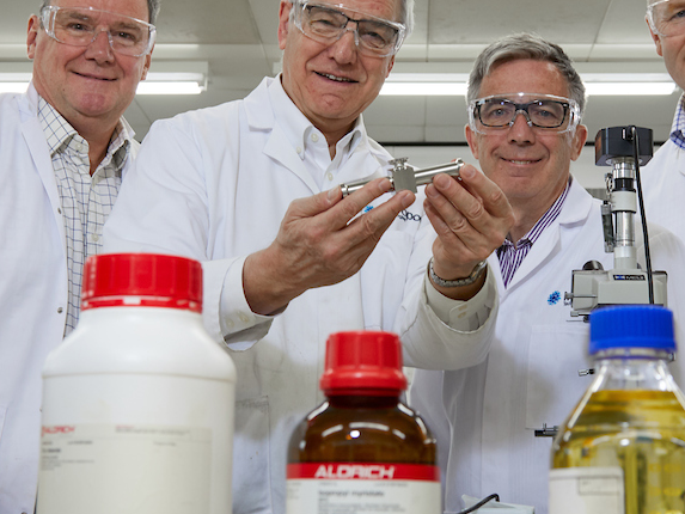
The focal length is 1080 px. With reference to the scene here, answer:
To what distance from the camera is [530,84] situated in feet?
6.95

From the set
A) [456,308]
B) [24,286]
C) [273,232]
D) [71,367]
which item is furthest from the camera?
[24,286]

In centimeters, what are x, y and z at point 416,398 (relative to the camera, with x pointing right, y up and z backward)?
(14, -26, -199)

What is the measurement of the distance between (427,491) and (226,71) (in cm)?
519

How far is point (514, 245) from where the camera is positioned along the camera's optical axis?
2209 millimetres

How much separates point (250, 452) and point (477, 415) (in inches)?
22.6

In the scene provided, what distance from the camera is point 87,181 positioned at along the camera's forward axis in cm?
226

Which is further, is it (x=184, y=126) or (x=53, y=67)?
(x=53, y=67)

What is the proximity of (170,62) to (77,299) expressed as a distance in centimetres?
367

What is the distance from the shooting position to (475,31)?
17.0ft

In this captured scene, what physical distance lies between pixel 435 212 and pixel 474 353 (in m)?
0.28

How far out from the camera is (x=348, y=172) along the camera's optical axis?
184 centimetres

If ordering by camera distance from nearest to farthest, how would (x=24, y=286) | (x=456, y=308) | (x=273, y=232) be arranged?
1. (x=456, y=308)
2. (x=273, y=232)
3. (x=24, y=286)

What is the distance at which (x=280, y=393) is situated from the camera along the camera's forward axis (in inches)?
63.9

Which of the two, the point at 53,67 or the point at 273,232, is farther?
the point at 53,67

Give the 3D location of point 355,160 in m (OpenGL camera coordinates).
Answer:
(0.02, 0.17, -1.86)

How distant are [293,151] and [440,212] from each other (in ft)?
1.74

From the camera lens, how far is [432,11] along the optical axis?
4.96m

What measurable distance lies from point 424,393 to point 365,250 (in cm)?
70

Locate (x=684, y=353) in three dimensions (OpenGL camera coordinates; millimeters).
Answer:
(598, -168, -1861)

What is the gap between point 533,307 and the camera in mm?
2085

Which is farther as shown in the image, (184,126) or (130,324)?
(184,126)

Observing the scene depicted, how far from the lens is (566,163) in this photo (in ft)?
7.23
